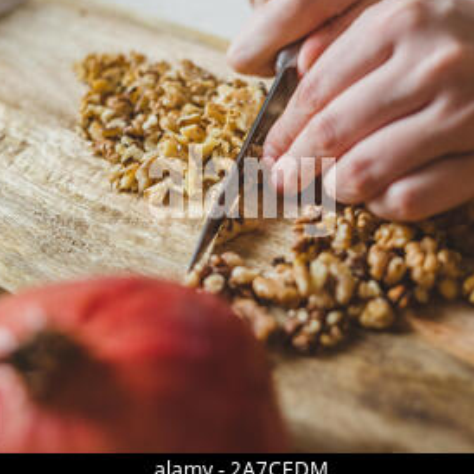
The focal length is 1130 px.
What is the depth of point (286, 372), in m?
0.368
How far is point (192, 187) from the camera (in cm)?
42.5
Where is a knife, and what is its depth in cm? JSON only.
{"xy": [251, 144], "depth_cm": 41.3}
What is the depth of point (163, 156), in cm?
43.3
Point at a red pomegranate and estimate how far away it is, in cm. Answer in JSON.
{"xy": [94, 377], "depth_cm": 29.4}
